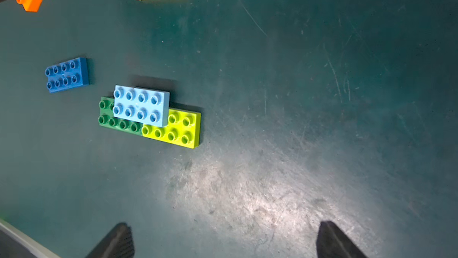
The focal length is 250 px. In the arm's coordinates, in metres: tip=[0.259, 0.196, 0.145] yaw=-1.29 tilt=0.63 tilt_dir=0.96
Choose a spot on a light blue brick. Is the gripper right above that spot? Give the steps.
Light blue brick: at (140, 105)
Where the gripper would land: (283, 161)
Gap right in the picture ≈ -0.141 m
Gap up in the picture ≈ 0.045 m
Picture right, in the arm's axes = (cos(yaw), sin(yaw)) = (cos(-1.29), sin(-1.29)) = (0.277, -0.961)
Picture up, in the arm's axes = (-sin(yaw), cos(yaw)) = (0.961, 0.277)
Move = gap right × picture right + gap up × picture up = -0.141 × (0.277, -0.961) + 0.045 × (0.961, 0.277) = (0.004, 0.148) m
Target = tip + move = (0.259, 0.196) + (0.004, 0.148) = (0.263, 0.344) m
Length of the move = √(0.004² + 0.148²) = 0.148 m
Lined up (within 0.02 m)? 0.148 ≥ 0.02, so no
